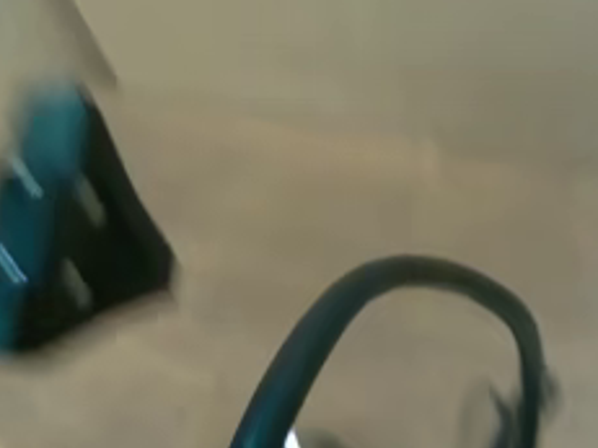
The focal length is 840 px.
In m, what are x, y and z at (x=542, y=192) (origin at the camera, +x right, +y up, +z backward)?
(0.162, 0.020, -0.580)

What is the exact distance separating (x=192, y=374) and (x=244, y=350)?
4.0 centimetres

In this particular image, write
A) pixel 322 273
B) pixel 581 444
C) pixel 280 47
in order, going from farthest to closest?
pixel 280 47
pixel 322 273
pixel 581 444

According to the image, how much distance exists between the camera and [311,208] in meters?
0.660

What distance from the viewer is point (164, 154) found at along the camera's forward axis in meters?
0.810

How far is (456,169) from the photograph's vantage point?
0.628m

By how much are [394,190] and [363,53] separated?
109 millimetres

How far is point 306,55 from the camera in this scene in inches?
27.45

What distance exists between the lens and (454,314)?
0.529m

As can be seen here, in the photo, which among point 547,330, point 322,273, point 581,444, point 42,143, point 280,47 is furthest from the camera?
point 280,47

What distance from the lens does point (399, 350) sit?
1.716 feet

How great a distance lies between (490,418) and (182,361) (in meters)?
0.225

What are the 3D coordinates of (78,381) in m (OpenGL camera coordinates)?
(-0.165, -0.118, -0.615)

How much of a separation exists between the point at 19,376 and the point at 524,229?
0.393m

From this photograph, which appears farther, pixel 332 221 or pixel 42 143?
pixel 332 221

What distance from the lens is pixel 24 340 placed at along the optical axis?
185mm

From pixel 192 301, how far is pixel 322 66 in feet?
0.724

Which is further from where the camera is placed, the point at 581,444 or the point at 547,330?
the point at 547,330

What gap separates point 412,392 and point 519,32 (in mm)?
238

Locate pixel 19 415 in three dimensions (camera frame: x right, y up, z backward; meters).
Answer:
(-0.210, -0.143, -0.610)

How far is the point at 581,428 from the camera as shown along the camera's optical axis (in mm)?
442

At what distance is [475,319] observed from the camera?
20.47 inches
